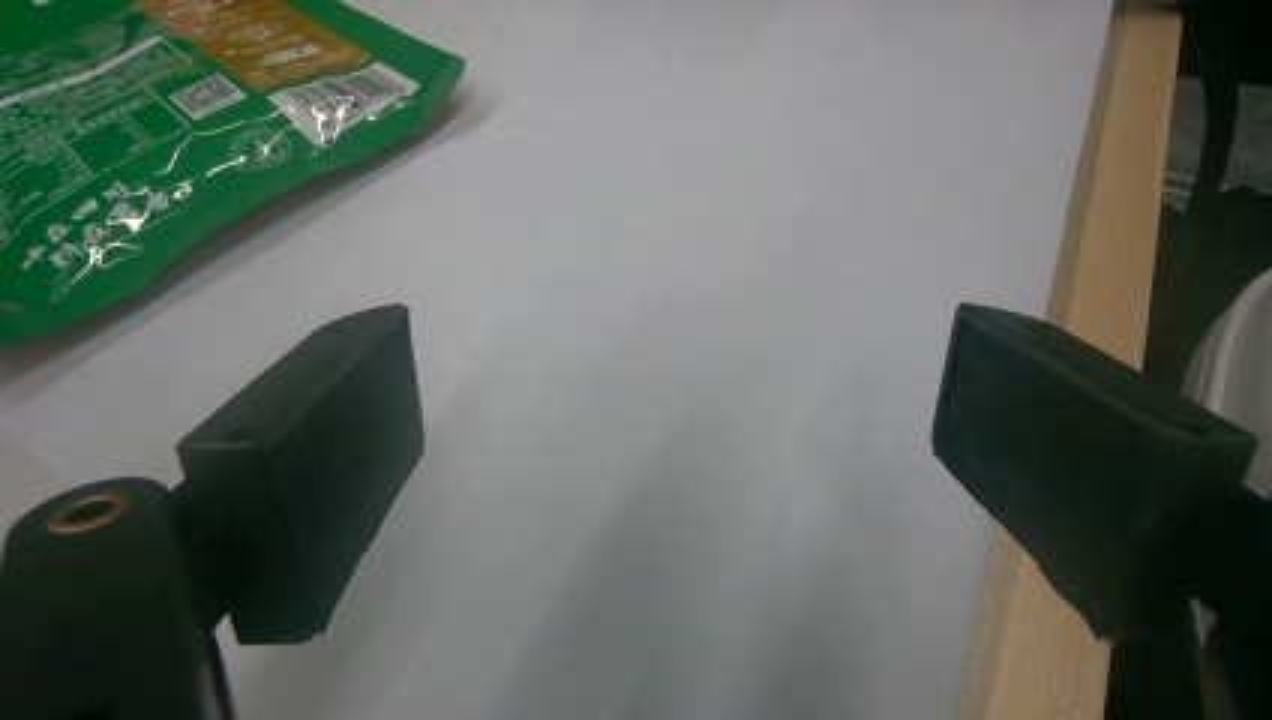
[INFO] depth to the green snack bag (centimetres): 20.5
